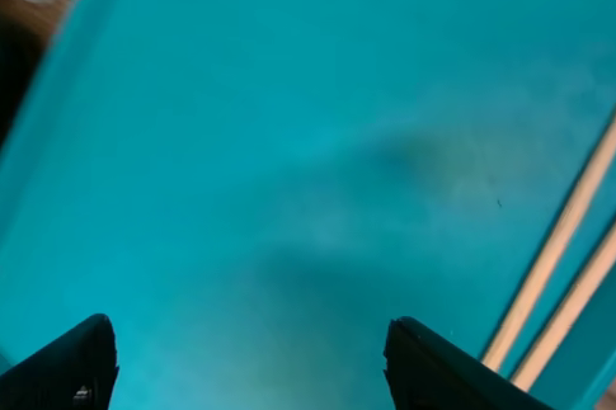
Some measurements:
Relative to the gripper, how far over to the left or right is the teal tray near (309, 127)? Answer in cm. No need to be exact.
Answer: 3 centimetres right or so.
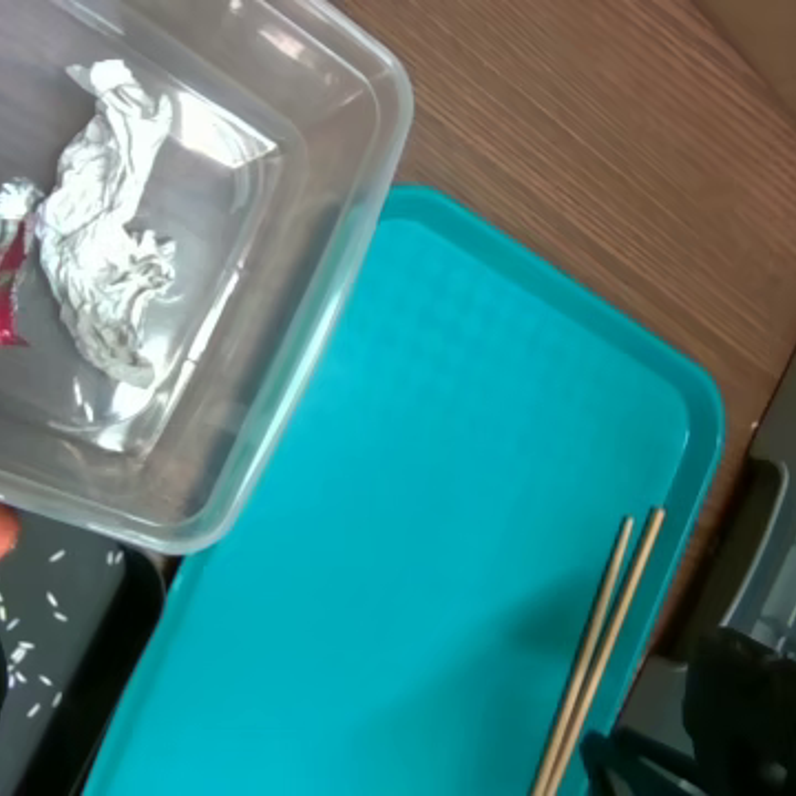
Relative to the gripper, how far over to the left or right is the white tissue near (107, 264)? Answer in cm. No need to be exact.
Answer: 9 centimetres left or so.
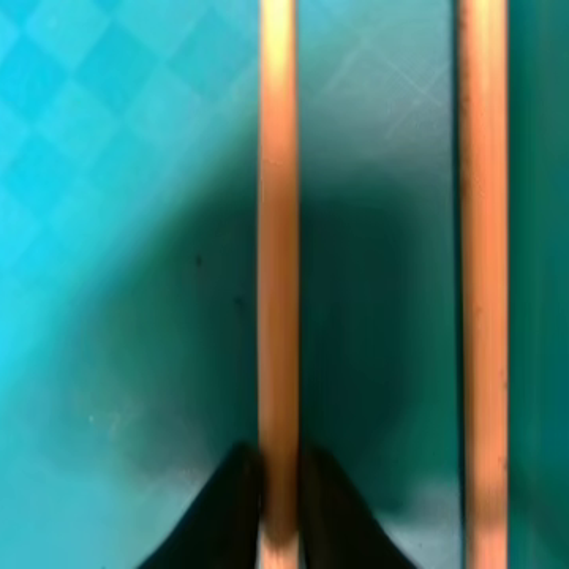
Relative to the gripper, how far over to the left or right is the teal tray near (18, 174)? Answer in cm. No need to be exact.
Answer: 5 centimetres left or so.
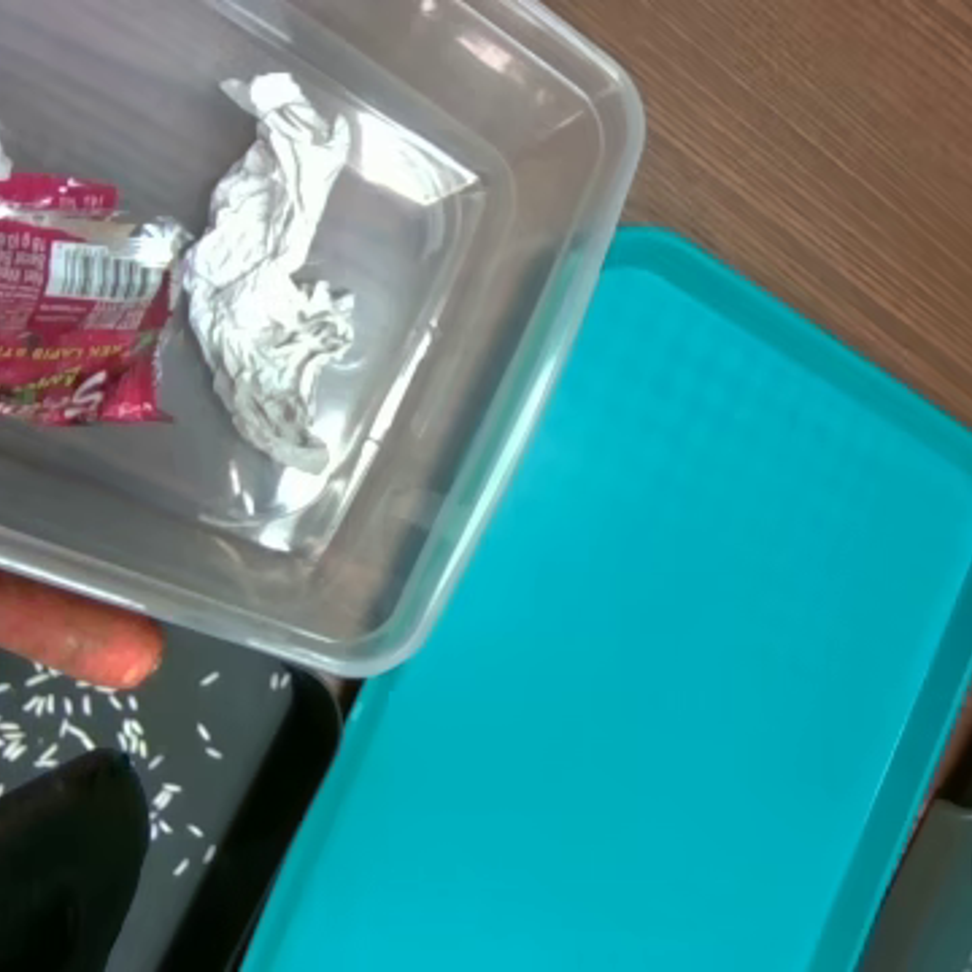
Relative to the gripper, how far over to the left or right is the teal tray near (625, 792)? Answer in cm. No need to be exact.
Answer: 3 centimetres right or so.
